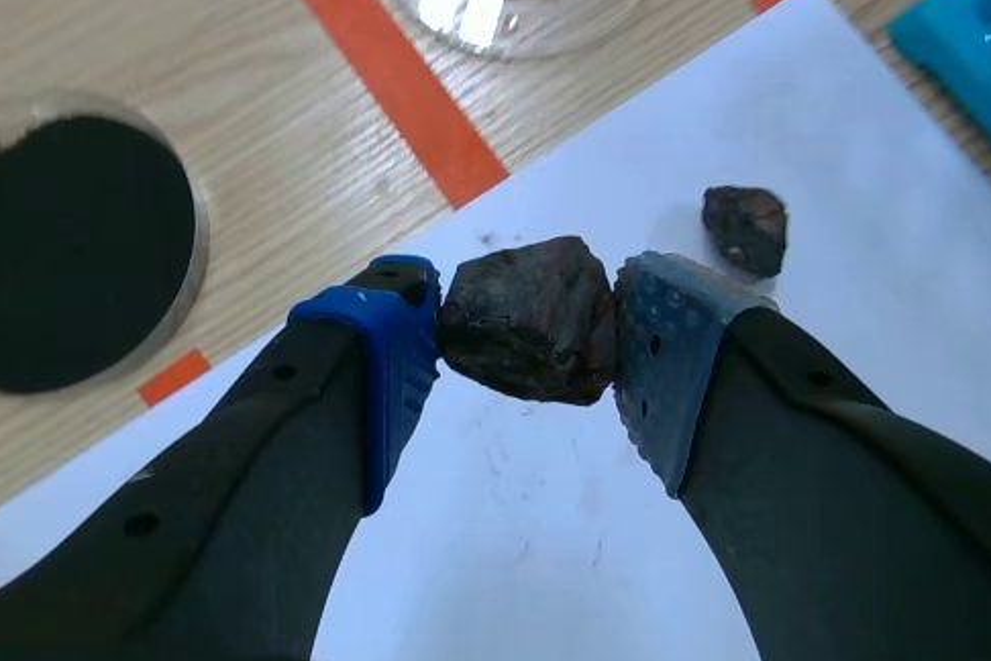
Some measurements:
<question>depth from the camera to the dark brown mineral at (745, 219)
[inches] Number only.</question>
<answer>8.4</answer>
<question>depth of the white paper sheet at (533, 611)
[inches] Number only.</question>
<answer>8.2</answer>
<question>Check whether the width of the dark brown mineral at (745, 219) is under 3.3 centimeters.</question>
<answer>Yes</answer>
